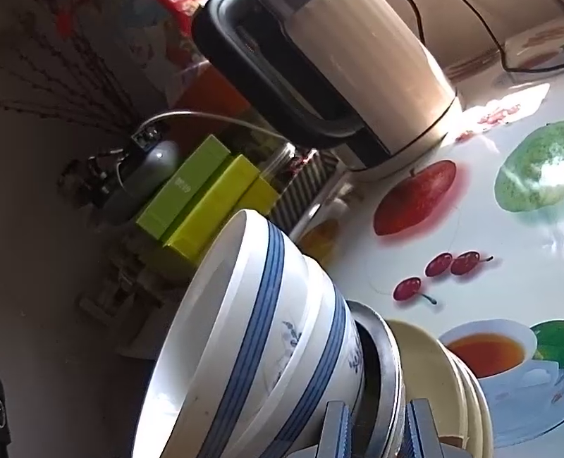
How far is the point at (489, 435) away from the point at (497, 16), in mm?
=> 539mm.
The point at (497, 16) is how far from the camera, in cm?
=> 47.5cm.
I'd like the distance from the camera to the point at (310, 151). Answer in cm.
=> 55.0cm.
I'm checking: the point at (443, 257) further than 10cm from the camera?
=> Yes.
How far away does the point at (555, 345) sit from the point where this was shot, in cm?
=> 14.8cm.
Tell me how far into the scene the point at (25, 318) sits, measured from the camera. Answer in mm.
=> 922mm.
